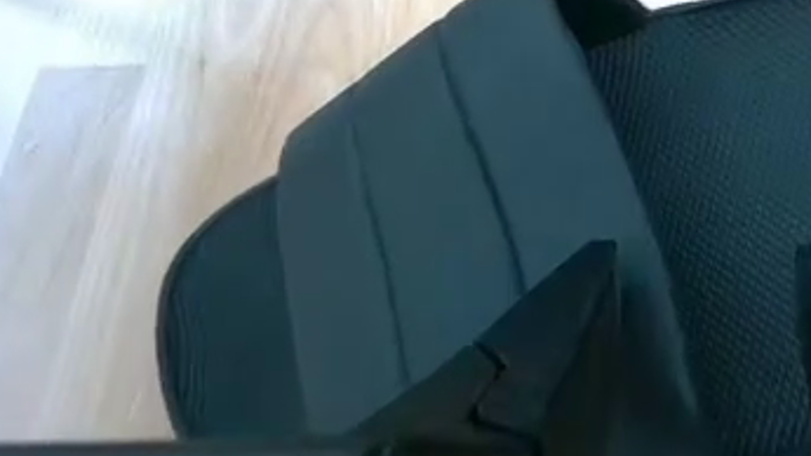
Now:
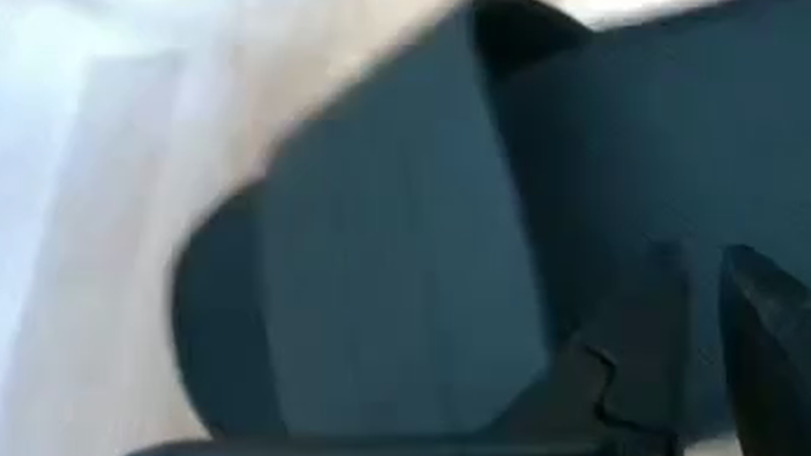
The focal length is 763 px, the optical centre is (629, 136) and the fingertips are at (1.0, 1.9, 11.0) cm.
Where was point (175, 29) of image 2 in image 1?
[136, 38]
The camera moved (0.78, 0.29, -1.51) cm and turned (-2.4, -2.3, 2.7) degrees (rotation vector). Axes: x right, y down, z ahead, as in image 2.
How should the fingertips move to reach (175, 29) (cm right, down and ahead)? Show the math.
Same point in image 1: (136, 38)
Lens distortion: small
With the camera's turn undone = (136, 38) rotated by (2.4, 2.3, -2.7) degrees = (171, 30)
Parallax in x = 171 - 175 = -4 px, too small to triangulate
Depth ≈ 26.0 cm
Right of the camera = (x - centre x) * depth / focal length = (175 - 629) * 26.0 / 763 = -15.5 cm
Down from the camera = (y - centre y) * depth / focal length = (29 - 136) * 26.0 / 763 = -3.6 cm
Offset = (right, down, depth) - fingertips = (-15.5, -3.6, 26.0) - (1.0, 1.9, 11.0) = (-16.5, -5.5, 15.0) cm
Between the fingers? no
